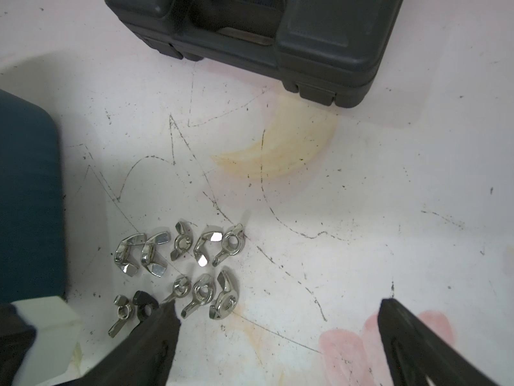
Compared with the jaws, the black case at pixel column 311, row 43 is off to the right.
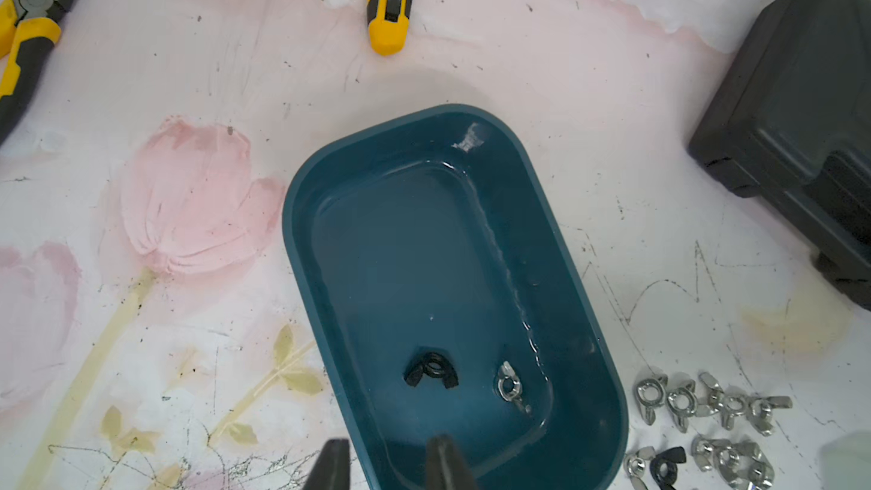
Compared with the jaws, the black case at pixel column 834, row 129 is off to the right.
